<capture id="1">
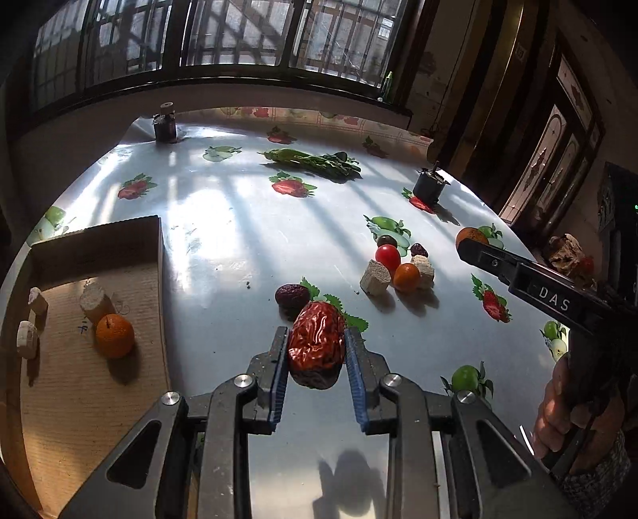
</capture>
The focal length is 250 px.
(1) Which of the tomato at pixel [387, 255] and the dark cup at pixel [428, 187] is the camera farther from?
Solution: dark cup
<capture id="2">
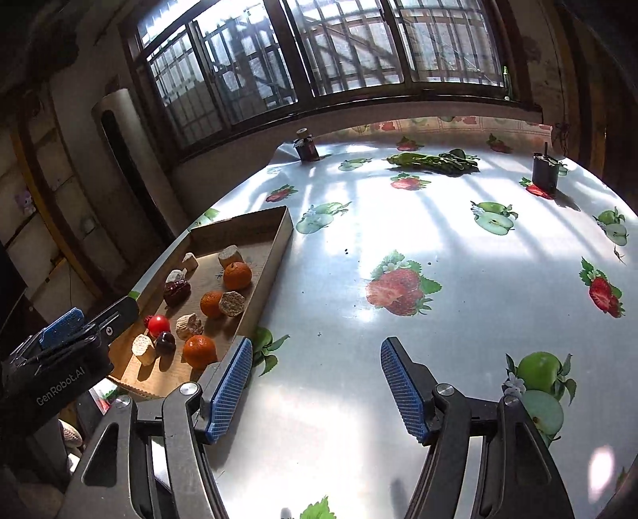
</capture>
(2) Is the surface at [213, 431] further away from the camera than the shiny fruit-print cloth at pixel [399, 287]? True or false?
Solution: False
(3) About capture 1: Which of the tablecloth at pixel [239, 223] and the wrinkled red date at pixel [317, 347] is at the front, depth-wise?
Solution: wrinkled red date
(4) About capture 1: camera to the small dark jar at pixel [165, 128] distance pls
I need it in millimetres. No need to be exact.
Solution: 419
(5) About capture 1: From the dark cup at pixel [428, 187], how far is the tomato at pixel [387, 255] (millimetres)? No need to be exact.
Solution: 267
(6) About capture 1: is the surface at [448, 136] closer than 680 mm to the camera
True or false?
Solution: False
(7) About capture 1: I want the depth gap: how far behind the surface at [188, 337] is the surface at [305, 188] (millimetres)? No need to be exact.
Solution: 202
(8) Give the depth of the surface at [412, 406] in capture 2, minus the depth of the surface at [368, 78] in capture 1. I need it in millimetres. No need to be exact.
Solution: -996
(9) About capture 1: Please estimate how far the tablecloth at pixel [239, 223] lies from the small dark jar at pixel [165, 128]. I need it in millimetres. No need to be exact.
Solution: 403
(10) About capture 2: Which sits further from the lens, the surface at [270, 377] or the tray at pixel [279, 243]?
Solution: tray at pixel [279, 243]
